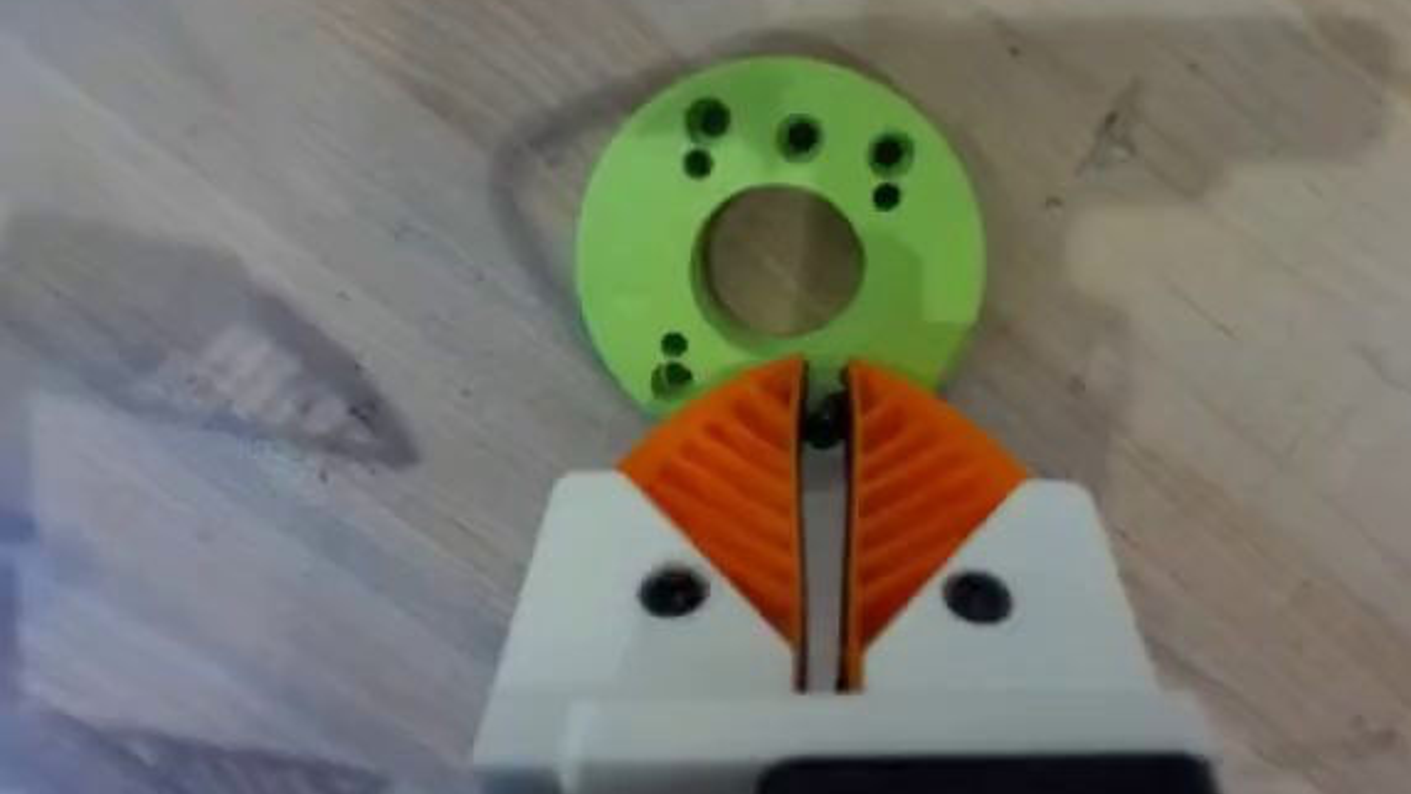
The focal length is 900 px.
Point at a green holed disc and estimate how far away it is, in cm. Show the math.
Location: (765, 122)
Edge pixels: (578, 248), (979, 209)
Span in pixels = √((979 - 578)² + (248 - 209)²) = 403 px
Real span ≈ 8.8 cm
Distance from the camera = focal length × real span / span in pixels = 900 × 8.8 / 403 = 19.7 cm
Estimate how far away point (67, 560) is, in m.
0.235
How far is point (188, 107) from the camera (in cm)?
20.6
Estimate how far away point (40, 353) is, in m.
0.220
